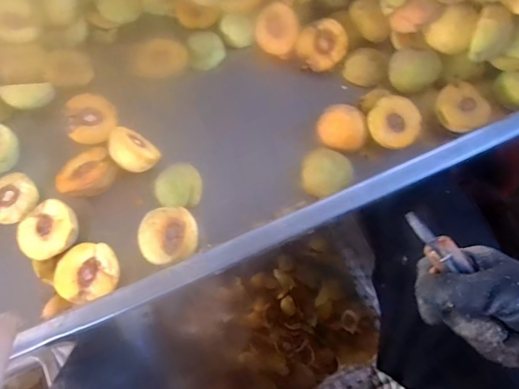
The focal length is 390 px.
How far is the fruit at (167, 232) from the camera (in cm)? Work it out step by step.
Endpoints: (137, 236), (198, 236)
Actual size ≈ 6.4 cm
Apparent size = 198 − 137 = 61 px
Depth = focal length × actual size / apparent size = 390 × 6.4 / 61 = 40.9 cm
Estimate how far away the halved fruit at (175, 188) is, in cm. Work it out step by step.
Endpoints: (153, 185), (203, 185)
Actual size ≈ 5.7 cm
Apparent size = 203 − 153 = 50 px
Depth = focal length × actual size / apparent size = 390 × 5.7 / 50 = 44.5 cm
